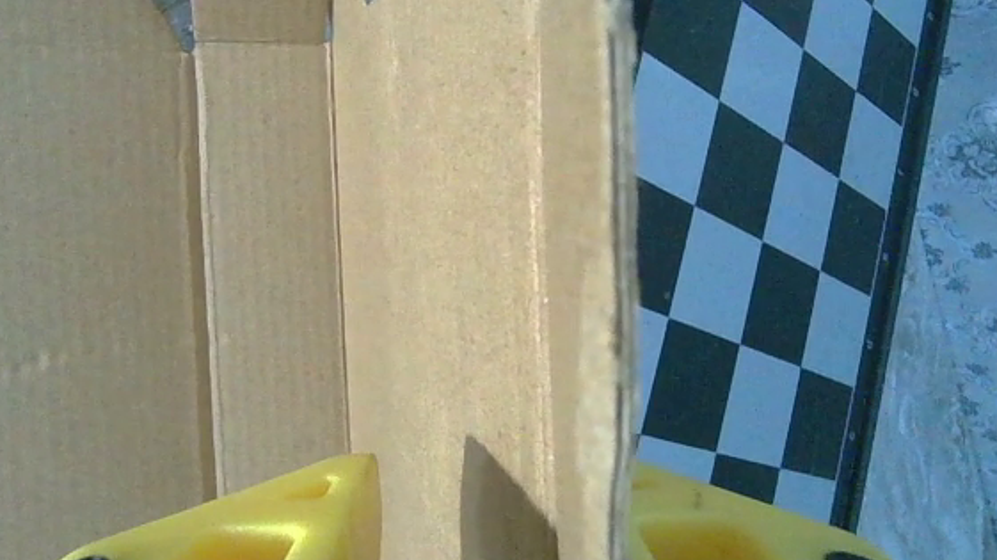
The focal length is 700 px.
Considering only the image, should the box seen at (251, 256) be slid left or right to align with the gripper? Answer: Right.
Would a 120 mm advance along the gripper axis move the fingertips beyond the level of the box seen at (251, 256)? True or false? Answer: True.
